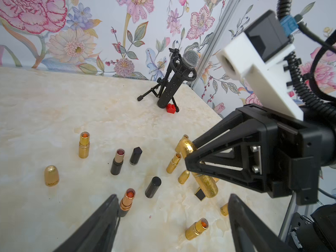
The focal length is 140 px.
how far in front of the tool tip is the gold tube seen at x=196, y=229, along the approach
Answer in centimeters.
8.3 centimeters
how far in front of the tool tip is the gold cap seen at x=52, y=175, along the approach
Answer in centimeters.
10.9 centimeters
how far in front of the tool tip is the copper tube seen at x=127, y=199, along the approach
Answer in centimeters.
8.6 centimeters
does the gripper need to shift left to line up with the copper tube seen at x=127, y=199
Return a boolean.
True
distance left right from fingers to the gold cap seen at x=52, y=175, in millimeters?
202 millimeters left
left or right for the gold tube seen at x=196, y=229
Right
